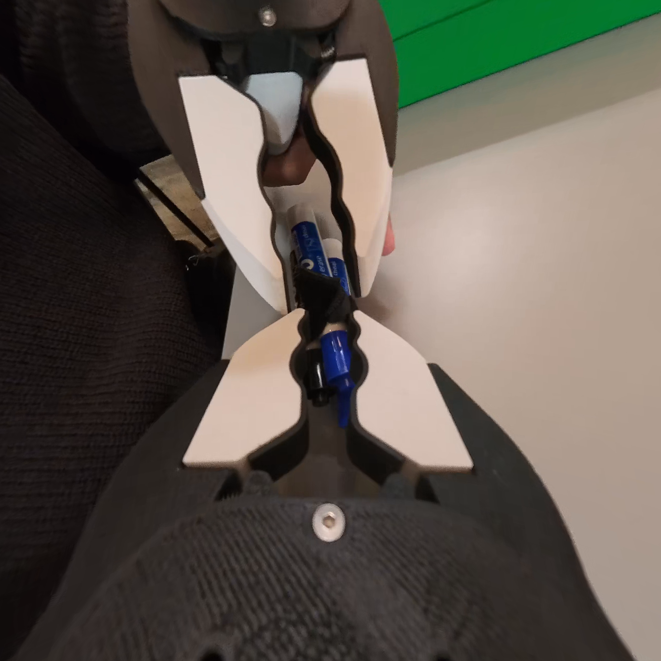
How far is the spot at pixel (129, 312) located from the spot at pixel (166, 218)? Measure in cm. ~161.7 centimeters
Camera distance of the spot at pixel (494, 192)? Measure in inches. ~7.6 inches
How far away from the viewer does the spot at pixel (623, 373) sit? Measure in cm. ~13.3 centimeters
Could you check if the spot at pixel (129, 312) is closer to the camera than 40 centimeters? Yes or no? yes
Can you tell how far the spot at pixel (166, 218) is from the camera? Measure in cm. ~150.9 centimeters
